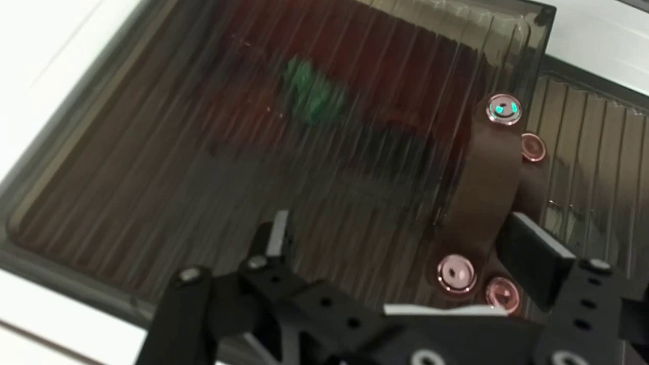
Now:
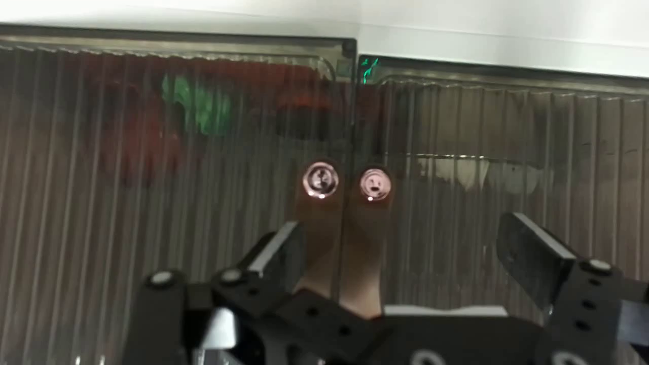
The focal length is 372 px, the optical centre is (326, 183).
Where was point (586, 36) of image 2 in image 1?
out of view
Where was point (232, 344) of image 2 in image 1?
moved
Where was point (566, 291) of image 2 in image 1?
on the gripper
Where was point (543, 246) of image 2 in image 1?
on the gripper
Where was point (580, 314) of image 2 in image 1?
on the gripper
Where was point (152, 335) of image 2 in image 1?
on the gripper
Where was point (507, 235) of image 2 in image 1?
on the gripper
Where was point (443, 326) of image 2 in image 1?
on the gripper
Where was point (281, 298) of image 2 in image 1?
on the gripper
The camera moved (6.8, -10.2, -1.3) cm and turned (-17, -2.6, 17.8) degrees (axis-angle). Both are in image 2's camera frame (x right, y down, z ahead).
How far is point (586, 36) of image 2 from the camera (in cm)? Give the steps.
Match in image 1: out of view, so can't triangulate
Depth by eye: about 19.2 cm
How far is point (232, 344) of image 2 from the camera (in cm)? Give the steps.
Match in image 1: it moved, so can't triangulate
Depth by eye: about 11.3 cm
